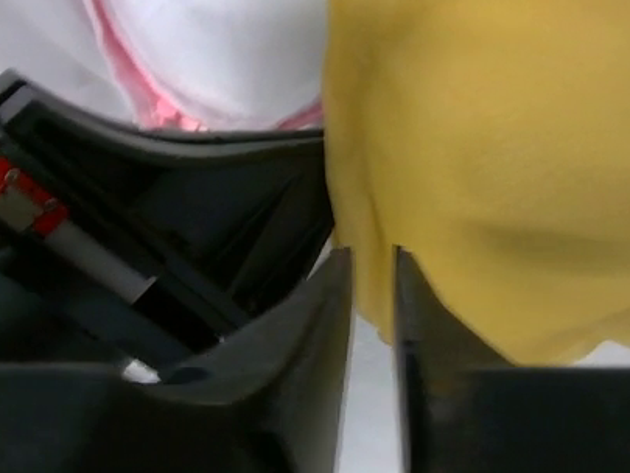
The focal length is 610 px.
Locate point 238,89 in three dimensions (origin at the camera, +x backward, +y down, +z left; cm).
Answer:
(-27.0, -6.5, 3.3)

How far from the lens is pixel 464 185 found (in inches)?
7.49

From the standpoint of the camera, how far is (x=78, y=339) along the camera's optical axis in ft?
0.549

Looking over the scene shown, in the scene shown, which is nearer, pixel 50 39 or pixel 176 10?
pixel 176 10

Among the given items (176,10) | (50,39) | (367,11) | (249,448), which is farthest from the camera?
(50,39)

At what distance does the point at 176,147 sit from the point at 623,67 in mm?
134

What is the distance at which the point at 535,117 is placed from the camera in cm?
17.6

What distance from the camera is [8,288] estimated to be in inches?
6.26

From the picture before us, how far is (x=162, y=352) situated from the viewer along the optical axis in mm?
173

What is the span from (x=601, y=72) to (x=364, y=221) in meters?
0.099

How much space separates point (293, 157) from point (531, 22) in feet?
0.291

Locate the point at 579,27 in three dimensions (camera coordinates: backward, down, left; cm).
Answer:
(-17.3, -6.3, -8.0)

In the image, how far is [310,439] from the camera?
86mm

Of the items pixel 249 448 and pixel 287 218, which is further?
pixel 287 218

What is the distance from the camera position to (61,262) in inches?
5.99

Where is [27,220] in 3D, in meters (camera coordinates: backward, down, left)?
(-0.145, -0.004, 0.064)

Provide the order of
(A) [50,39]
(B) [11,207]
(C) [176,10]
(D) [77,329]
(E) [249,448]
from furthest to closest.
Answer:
(A) [50,39] → (C) [176,10] → (D) [77,329] → (B) [11,207] → (E) [249,448]

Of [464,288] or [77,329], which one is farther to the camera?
[464,288]

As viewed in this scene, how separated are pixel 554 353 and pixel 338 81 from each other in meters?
0.127

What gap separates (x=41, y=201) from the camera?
0.479ft

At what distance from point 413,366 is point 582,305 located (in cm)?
14.2

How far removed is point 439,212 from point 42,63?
0.222m

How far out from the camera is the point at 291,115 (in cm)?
26.4
